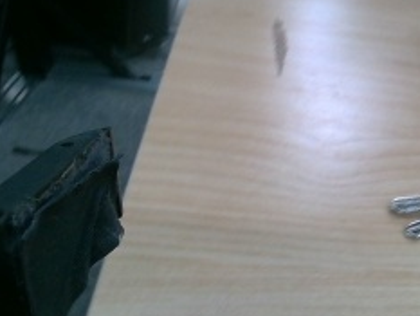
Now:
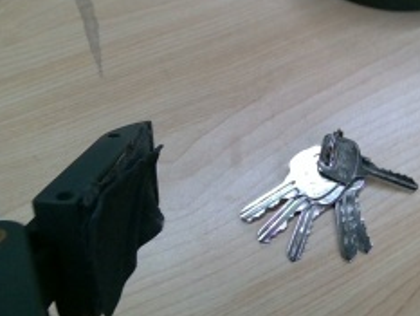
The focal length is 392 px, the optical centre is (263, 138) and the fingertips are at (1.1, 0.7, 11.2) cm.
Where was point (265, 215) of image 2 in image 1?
[417, 215]
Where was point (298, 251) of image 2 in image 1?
out of view
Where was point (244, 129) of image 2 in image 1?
[402, 150]
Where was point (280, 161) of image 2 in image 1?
out of view
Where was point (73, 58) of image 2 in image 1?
[258, 58]
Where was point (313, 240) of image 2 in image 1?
out of view
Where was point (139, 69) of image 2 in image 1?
[312, 83]
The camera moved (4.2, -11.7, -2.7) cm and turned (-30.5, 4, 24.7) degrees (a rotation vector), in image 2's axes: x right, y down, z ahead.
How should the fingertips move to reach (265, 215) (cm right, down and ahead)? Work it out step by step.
Same point in image 1: (417, 215)
Lens distortion: small
Without the rotation = (417, 215) rotated by (30.5, -4, -24.7) degrees = (370, -65)
Shift in y = -65 - 215 = -280 px
Pixels from centre = -65 - 138 = -203 px
Depth = (focal length * move down - pixels from centre * move ahead) / shift = (392 * (-11.7) - (-203) * (-2.7)) / (-280) = (-4586.4 - 548.1) / (-280) = -5134.5 / (-280) = 18.3 cm
Right of the camera = (x - centre x) * depth / focal length = (265 - 263) * 18.3 / 392 = 0.1 cm
Down from the camera = (y - centre y) * depth / focal length = (215 - 138) * 18.3 / 392 = 3.6 cm
Offset = (right, down, depth) - fingertips = (0.1, 3.6, 18.3) - (1.1, 0.7, 11.2) = (-1.0, 2.9, 7.1) cm
Between the fingers? no
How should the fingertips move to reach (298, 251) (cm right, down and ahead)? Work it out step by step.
Same point in image 1: out of view, so can't triangulate
Estimated depth ~ 17.9 cm
Right of the camera = (x - centre x) * depth / focal length = (298 - 263) * 17.9 / 392 = 1.6 cm
Down from the camera = (y - centre y) * depth / focal length = (251 - 138) * 17.9 / 392 = 5.2 cm
Offset = (right, down, depth) - fingertips = (1.6, 5.2, 17.9) - (1.1, 0.7, 11.2) = (0.5, 4.5, 6.7) cm
Between the fingers? no
